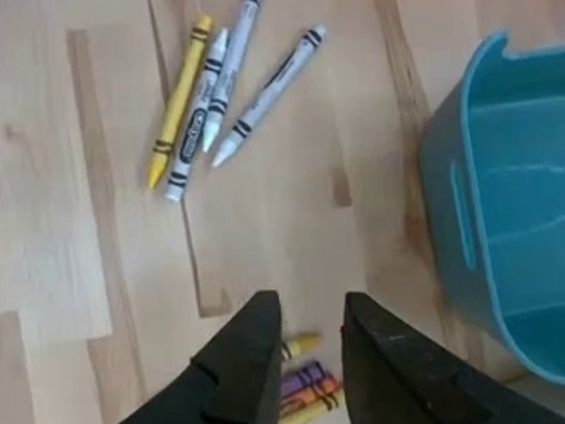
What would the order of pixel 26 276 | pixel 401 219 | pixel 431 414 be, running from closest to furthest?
pixel 431 414 → pixel 26 276 → pixel 401 219

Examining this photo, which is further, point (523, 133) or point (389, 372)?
point (523, 133)

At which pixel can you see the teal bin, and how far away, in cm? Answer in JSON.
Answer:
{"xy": [493, 302], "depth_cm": 21.4}

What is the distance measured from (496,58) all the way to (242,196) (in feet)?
0.440

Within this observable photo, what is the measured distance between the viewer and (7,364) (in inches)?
10.27

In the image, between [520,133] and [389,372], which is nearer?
[389,372]

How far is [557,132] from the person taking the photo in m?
0.302

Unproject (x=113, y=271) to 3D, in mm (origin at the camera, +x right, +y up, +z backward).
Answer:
(-85, -30, -271)

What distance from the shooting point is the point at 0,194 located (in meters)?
0.266

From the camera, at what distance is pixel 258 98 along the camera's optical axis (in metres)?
0.283

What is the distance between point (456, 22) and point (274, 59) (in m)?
0.103

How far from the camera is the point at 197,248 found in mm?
277

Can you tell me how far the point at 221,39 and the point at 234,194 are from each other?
7.9 cm

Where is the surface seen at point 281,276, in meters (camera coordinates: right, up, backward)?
(-0.001, -0.033, -0.281)

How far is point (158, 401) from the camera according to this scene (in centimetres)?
6.4

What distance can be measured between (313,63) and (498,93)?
0.097 metres

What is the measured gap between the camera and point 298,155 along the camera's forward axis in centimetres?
28.7

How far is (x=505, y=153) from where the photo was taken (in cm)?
29.8
